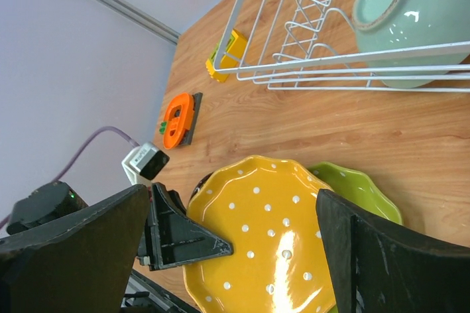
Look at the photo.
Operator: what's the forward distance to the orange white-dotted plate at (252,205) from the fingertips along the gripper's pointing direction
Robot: 8.7 cm.
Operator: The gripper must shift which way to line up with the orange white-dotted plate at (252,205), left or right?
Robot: Right.
